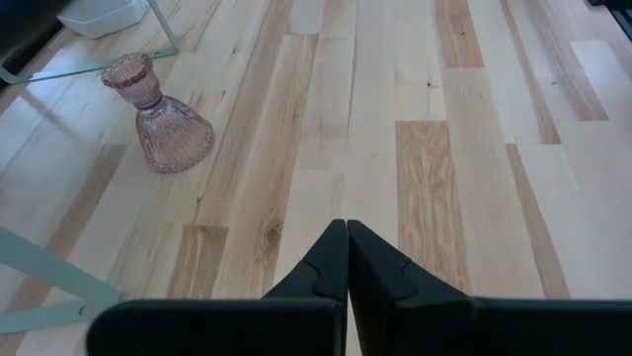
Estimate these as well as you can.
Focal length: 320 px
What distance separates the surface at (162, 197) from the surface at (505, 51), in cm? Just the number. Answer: 38.7
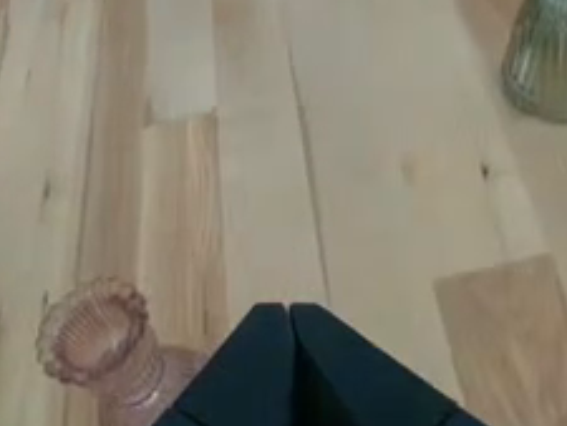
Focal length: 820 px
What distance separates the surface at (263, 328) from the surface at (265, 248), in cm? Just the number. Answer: 29.5
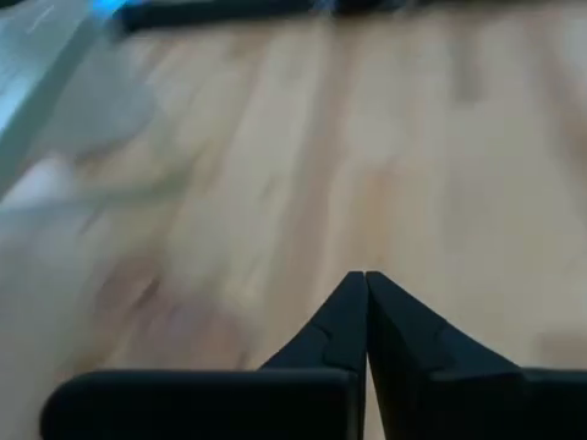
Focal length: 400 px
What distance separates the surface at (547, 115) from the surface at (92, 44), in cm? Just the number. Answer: 37.6
